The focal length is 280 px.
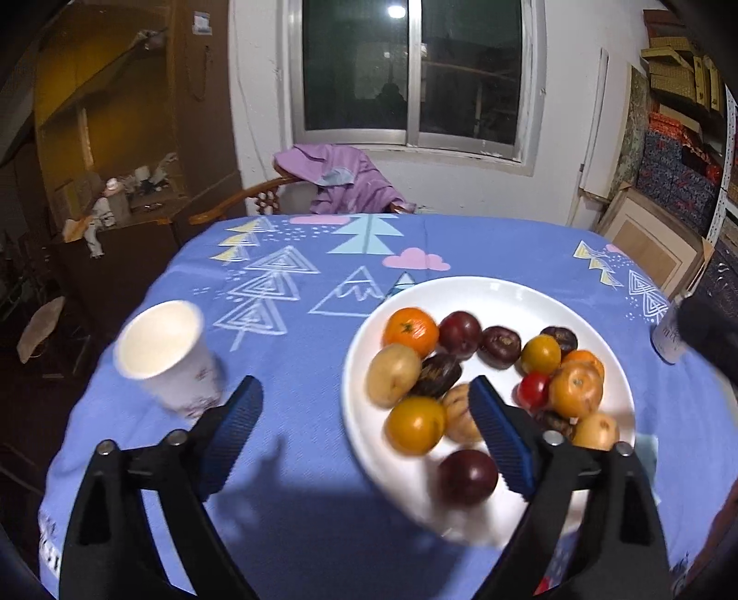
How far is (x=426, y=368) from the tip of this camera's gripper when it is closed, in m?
0.076

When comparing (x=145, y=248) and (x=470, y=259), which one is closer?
(x=470, y=259)

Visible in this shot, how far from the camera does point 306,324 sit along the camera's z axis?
0.286m

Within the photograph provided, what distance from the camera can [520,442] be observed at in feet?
0.223

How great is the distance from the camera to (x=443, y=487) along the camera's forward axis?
0.436ft

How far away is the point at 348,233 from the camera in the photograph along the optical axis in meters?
0.421

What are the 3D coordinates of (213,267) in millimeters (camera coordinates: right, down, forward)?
(-217, -53, 365)

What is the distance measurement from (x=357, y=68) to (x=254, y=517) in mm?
1479

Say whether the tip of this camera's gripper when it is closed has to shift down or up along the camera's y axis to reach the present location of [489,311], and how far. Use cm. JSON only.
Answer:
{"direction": "up", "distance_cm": 2.7}

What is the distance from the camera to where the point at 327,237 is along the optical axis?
0.418 m

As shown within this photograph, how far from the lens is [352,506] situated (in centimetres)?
15.4

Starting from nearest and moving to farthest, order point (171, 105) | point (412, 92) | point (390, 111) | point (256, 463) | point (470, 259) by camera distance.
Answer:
point (256, 463)
point (470, 259)
point (171, 105)
point (412, 92)
point (390, 111)

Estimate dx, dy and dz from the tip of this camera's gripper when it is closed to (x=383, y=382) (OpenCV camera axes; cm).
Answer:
(1.3, 1.7, 5.3)

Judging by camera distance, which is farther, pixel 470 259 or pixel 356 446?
pixel 470 259

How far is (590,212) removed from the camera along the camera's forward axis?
1103 millimetres

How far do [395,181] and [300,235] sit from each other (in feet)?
3.062

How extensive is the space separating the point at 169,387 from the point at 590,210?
68.21 inches

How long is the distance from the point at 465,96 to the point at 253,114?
3.174 feet

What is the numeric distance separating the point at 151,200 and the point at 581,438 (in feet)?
4.462

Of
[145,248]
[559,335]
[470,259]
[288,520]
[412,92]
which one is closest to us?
[288,520]

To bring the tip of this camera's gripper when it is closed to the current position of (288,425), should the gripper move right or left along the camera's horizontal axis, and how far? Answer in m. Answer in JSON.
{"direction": "left", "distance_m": 0.059}

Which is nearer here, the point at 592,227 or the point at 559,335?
the point at 559,335

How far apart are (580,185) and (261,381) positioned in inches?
62.50

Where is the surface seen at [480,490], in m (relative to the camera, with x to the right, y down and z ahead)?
(0.066, 0.105, 0.125)

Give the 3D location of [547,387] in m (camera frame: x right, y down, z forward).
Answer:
(0.141, 0.064, 0.179)

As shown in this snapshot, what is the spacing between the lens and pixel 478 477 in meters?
0.129

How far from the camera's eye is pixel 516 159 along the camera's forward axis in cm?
113.6
